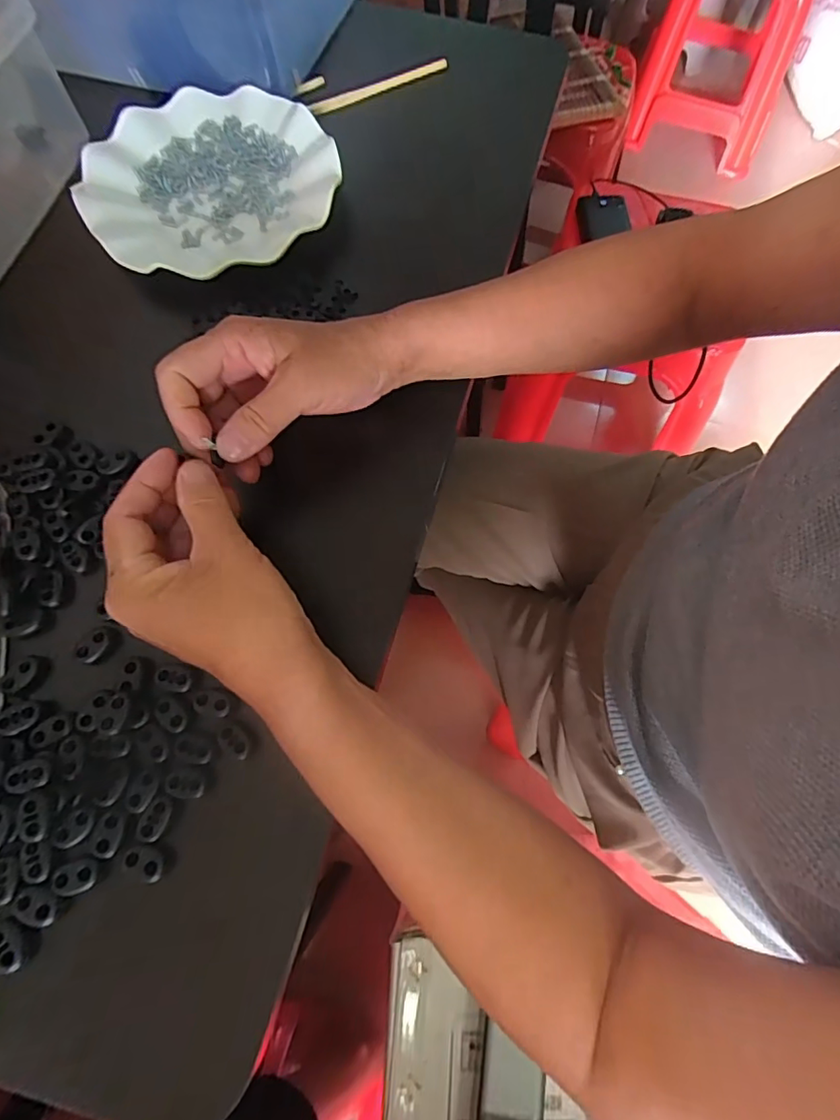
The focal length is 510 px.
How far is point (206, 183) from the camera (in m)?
0.382
